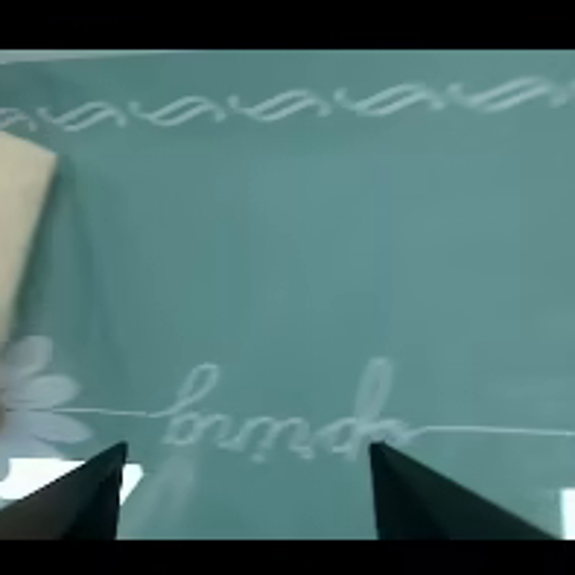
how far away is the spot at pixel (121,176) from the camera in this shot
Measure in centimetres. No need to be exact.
25 centimeters.
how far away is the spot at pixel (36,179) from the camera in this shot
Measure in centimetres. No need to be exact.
25 centimeters.
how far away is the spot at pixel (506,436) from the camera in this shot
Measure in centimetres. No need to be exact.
24 centimeters.
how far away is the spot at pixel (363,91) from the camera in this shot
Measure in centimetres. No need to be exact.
23 centimeters.
